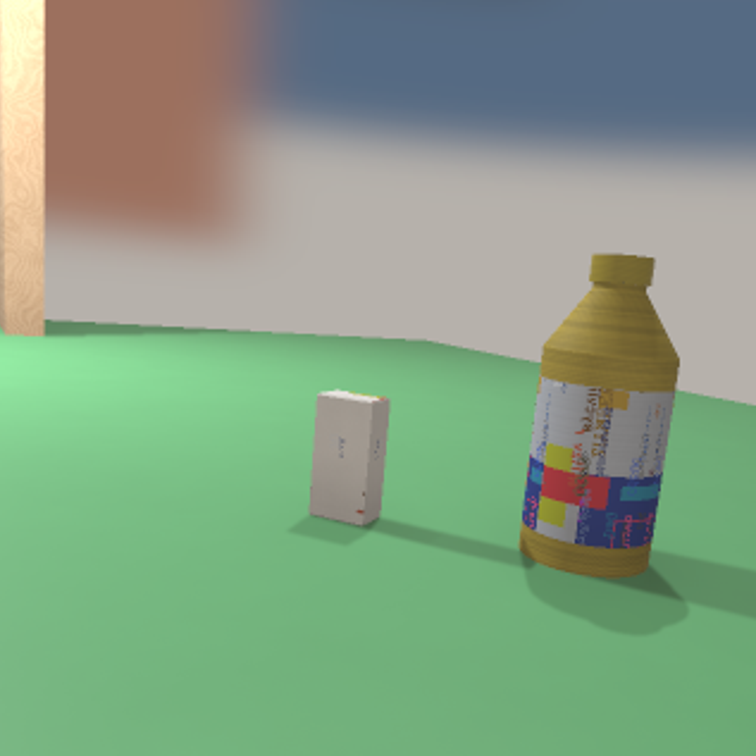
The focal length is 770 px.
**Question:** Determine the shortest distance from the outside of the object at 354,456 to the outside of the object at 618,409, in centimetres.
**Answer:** 7.9 centimeters

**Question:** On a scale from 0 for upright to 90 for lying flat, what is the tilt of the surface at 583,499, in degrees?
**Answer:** 0 deg

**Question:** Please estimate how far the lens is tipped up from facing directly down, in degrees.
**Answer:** 83 deg

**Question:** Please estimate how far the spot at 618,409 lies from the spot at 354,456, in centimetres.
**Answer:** 14.0 centimeters

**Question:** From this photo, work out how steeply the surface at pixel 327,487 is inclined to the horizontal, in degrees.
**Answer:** 90 deg

